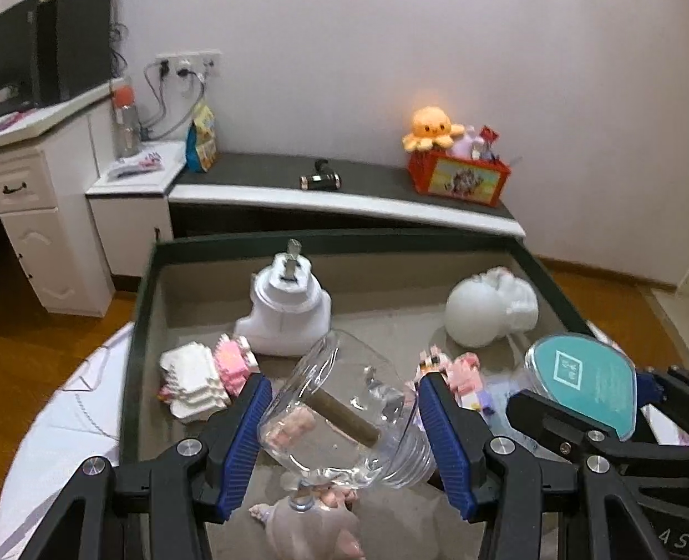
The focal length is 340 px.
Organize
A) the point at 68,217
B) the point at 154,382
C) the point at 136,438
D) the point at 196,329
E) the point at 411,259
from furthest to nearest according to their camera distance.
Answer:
1. the point at 68,217
2. the point at 411,259
3. the point at 196,329
4. the point at 154,382
5. the point at 136,438

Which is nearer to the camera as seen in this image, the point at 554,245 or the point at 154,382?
the point at 154,382

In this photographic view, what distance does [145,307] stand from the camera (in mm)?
162

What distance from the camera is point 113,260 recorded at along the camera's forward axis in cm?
101.8

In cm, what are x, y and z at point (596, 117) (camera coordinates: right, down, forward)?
(114.4, -74.9, 110.8)

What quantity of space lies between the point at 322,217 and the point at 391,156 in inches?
18.39

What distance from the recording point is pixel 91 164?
2.723 feet

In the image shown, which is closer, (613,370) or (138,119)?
(613,370)

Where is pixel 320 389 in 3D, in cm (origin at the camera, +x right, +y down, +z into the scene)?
(-0.8, 3.8, 11.5)

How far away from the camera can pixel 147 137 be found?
42.30 inches

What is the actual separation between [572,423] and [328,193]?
3.213ft

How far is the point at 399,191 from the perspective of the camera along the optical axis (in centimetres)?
110.7

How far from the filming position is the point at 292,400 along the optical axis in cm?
11.3

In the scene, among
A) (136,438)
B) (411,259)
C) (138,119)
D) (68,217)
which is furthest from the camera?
(138,119)

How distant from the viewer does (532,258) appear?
0.811ft

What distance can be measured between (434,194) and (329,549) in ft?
3.800

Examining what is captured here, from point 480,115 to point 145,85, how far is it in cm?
127.1

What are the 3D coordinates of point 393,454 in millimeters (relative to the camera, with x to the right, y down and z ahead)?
(17, 59, 105)

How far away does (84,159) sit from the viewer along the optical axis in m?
0.788

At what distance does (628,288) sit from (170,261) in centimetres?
262.4

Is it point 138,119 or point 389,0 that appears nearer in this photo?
point 389,0

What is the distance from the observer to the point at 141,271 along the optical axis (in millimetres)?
1066

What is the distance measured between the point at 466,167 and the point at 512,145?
1.237 ft
